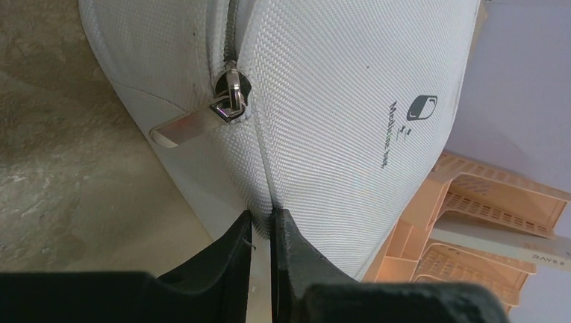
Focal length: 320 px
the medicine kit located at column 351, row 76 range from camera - 14.7 cm
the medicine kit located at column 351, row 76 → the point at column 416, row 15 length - 5.4 cm
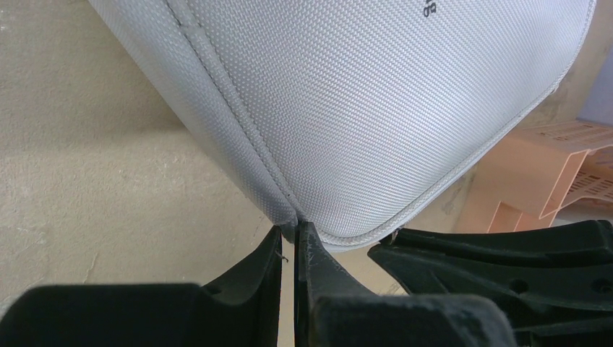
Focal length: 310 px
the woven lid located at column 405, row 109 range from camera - 14.6 cm
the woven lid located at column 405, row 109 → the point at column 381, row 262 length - 10.2 cm
